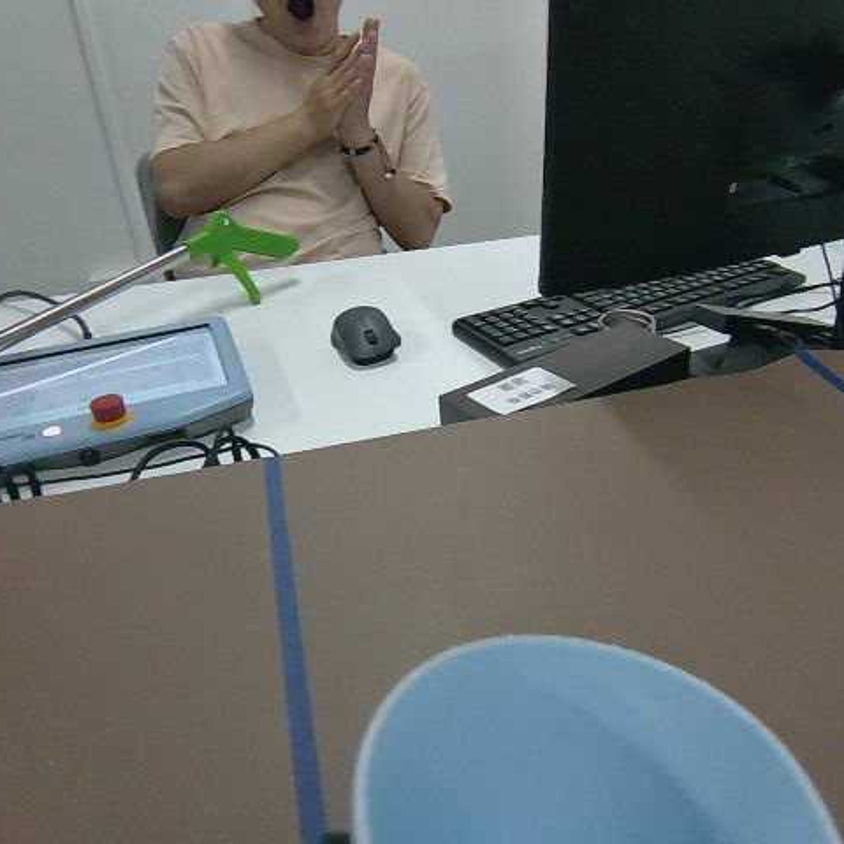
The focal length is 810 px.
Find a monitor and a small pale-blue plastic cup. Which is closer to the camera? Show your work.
Monitor: at (705, 132), depth ≈ 64.7 cm
Small pale-blue plastic cup: at (517, 739), depth ≈ 18.3 cm
Comparison: 18.3 < 64.7
Closer to the camera: small pale-blue plastic cup
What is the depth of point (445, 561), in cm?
43.3
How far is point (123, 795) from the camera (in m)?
0.315
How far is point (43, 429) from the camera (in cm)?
71.2
